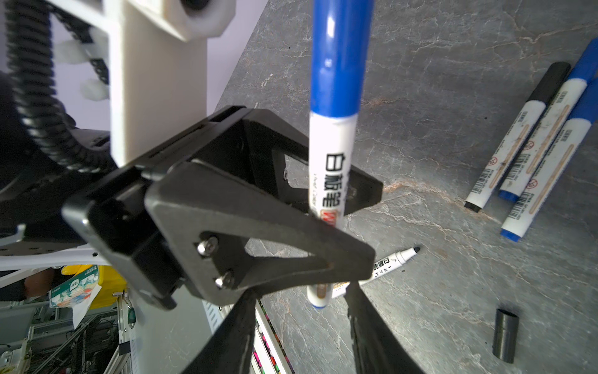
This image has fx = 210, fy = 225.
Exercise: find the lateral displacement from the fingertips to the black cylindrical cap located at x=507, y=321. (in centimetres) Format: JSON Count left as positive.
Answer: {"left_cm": -16.8}
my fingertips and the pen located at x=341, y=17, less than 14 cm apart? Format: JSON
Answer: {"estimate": true}
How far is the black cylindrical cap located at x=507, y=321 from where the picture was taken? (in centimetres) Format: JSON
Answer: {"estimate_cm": 17.0}
